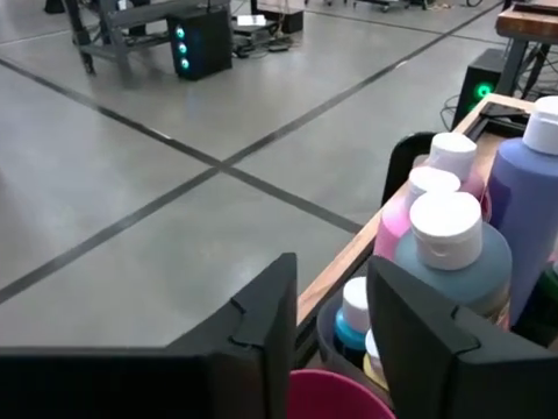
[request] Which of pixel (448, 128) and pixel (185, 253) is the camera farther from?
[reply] When pixel (448, 128) and pixel (185, 253) are compared by camera distance, the farther is pixel (448, 128).
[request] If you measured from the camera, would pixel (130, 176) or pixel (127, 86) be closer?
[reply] Pixel (130, 176) and pixel (127, 86) differ in depth, and the closer of them is pixel (130, 176).
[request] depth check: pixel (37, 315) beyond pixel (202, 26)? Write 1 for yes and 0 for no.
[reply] 0
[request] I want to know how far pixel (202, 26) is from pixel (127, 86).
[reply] The 3D distance between pixel (202, 26) and pixel (127, 86) comes to 0.78 metres.
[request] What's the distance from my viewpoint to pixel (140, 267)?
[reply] In camera coordinates, pixel (140, 267) has a depth of 1.53 metres.
